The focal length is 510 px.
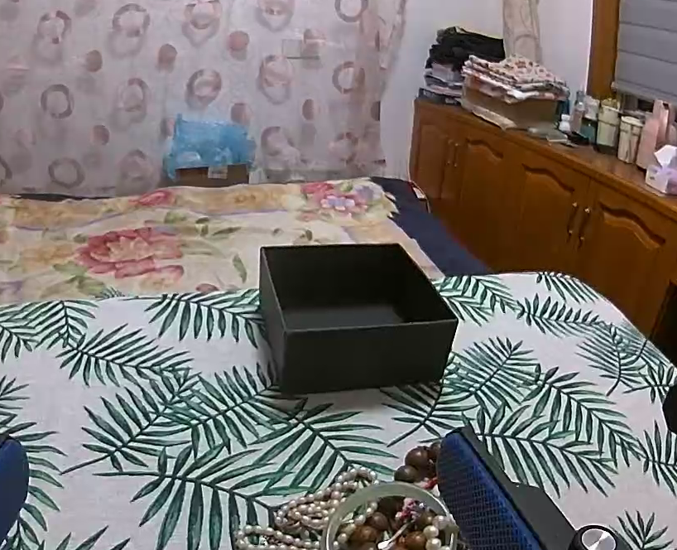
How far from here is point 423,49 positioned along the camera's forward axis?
2.274 metres

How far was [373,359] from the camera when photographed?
1.168 feet

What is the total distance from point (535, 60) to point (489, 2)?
46.8cm

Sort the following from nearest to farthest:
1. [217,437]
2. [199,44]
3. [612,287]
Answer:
1. [217,437]
2. [612,287]
3. [199,44]

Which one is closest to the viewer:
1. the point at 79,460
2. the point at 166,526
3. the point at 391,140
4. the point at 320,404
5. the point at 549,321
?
the point at 166,526

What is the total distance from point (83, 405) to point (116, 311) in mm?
125

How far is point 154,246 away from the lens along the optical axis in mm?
1191

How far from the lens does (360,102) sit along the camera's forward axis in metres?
2.250

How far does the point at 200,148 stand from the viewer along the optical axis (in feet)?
6.746

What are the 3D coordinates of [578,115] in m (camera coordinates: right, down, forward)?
(0.981, -0.622, 1.804)

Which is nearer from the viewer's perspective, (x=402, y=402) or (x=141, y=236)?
(x=402, y=402)

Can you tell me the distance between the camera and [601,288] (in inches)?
56.56

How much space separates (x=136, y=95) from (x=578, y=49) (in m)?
1.891

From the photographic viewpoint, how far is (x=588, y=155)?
5.183ft

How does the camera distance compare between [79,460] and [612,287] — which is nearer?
[79,460]

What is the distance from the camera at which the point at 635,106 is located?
1.730 meters

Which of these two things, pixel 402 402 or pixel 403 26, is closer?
pixel 402 402

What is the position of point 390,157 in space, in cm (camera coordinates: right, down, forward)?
(26.6, -57.1, 246.5)

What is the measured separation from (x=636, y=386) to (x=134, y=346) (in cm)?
44.4

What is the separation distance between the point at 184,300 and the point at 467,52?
2.024m

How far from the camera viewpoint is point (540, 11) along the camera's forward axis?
6.476 ft

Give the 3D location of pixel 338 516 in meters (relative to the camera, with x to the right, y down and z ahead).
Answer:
(0.004, 0.129, 0.254)

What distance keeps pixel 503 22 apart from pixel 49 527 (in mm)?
2416
